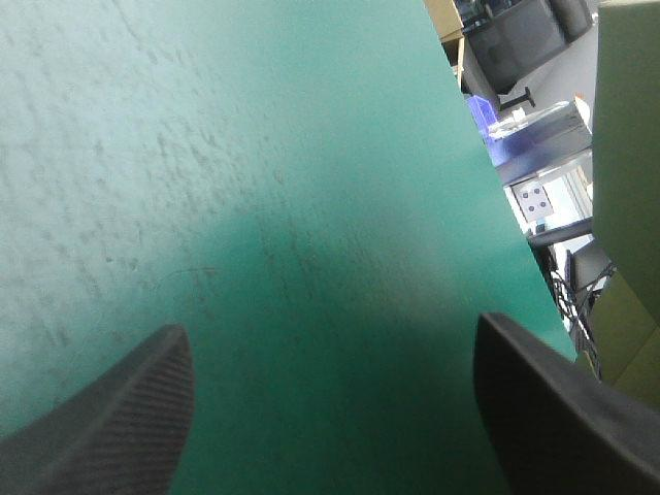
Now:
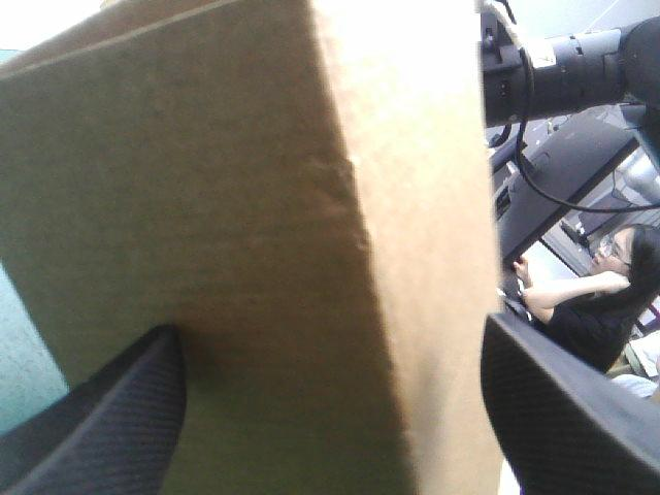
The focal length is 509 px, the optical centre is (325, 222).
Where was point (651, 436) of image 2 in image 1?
on the gripper
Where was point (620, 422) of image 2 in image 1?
on the gripper
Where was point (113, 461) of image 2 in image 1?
on the gripper
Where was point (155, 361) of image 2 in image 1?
on the gripper
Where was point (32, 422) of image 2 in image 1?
on the gripper
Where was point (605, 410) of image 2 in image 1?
on the gripper
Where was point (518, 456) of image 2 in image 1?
on the gripper
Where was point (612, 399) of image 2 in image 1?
on the gripper
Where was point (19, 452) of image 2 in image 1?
on the gripper
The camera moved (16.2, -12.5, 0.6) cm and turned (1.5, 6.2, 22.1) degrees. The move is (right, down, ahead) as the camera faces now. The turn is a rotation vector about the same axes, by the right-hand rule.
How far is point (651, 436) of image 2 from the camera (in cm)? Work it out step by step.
Same point in image 1: it moves with the camera, so can't triangulate
Depth ~ 6.9 cm
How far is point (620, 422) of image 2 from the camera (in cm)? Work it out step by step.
Same point in image 1: it moves with the camera, so can't triangulate
Depth ~ 7.3 cm
